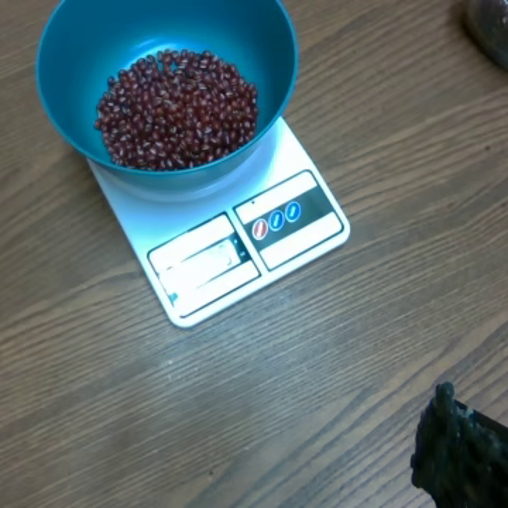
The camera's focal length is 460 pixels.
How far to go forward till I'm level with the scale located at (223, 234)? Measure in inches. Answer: 9.6
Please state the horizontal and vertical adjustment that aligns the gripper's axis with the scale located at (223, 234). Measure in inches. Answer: right: 0.5, then down: 2.6
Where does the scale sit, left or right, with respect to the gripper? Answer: right
